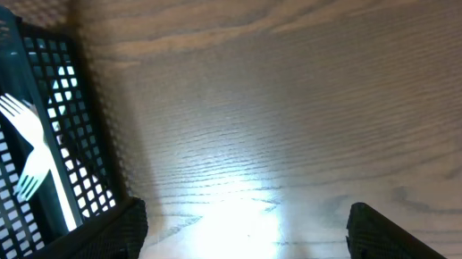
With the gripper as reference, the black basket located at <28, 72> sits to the left.
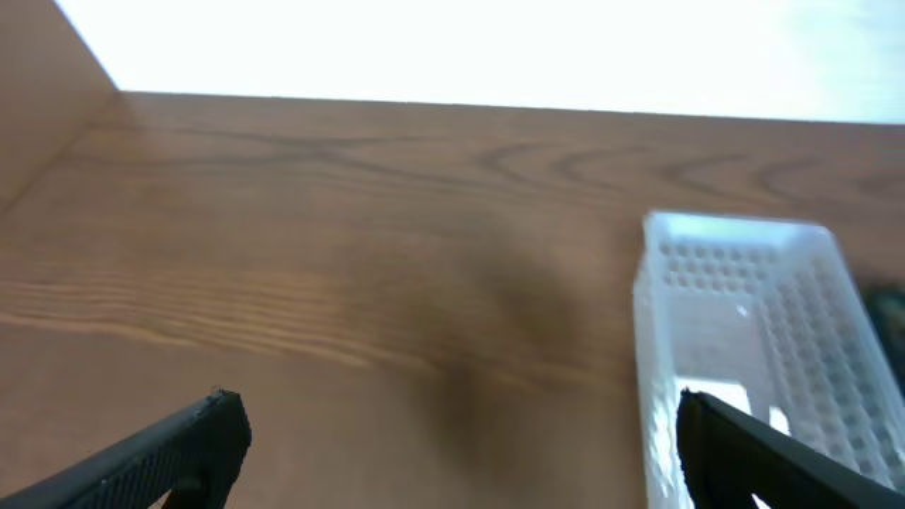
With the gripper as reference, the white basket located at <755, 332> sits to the right.
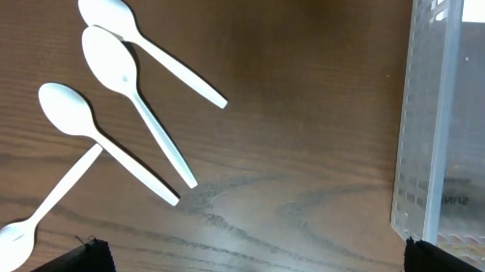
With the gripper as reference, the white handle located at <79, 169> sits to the left.
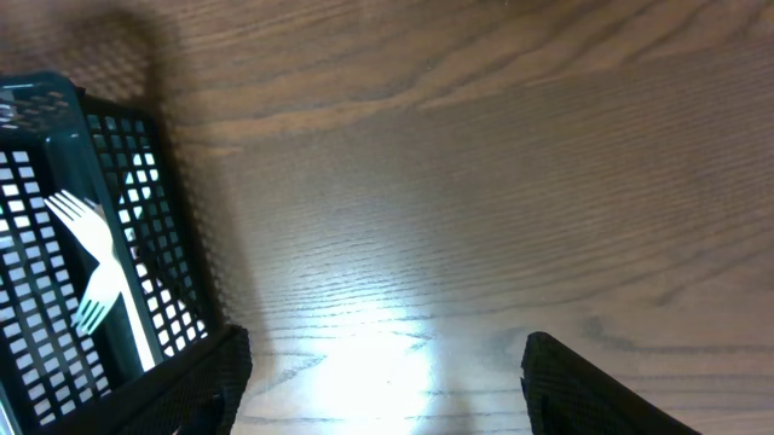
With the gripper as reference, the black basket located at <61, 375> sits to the left.
